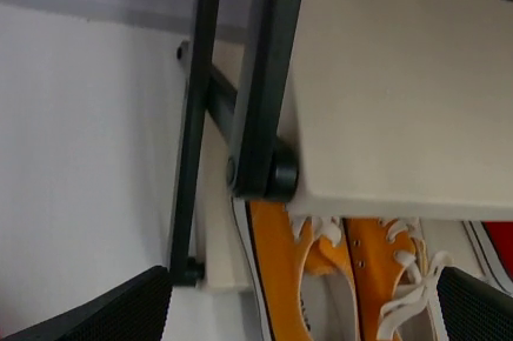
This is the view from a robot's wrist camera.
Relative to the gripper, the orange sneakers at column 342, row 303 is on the right.
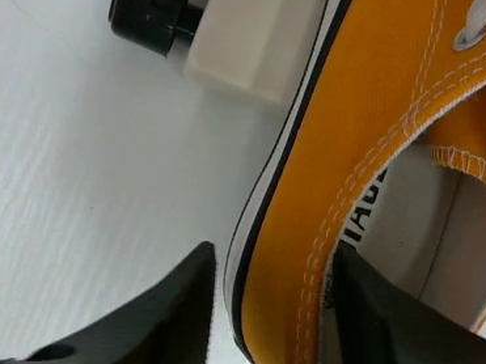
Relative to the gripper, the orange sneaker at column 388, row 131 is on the right.
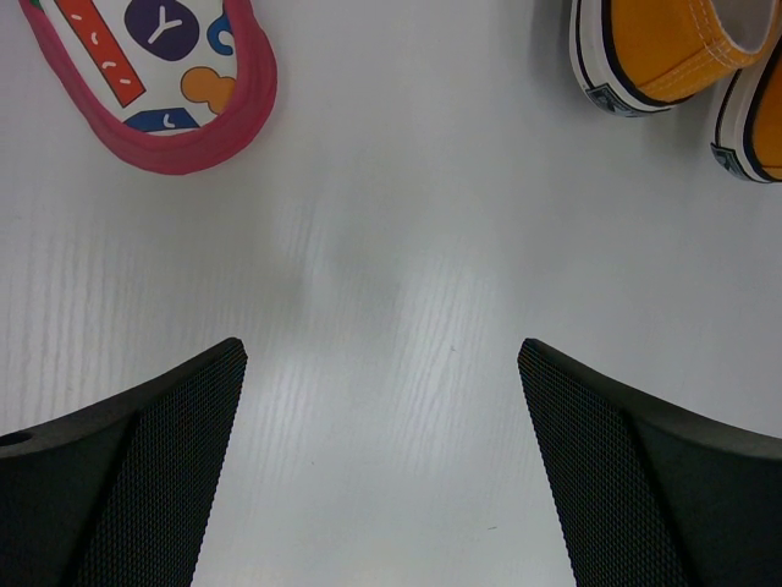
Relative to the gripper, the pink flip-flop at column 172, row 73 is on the left.
